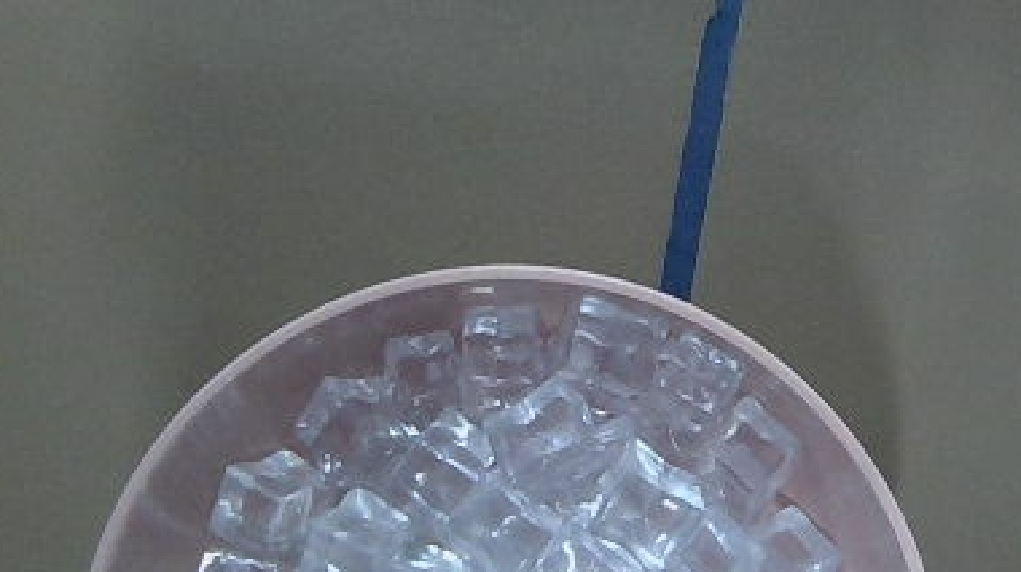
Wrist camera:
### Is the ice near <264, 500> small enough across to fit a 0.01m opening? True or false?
False

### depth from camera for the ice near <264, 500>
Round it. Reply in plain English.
From the lens, the ice near <264, 500> is about 33cm away.

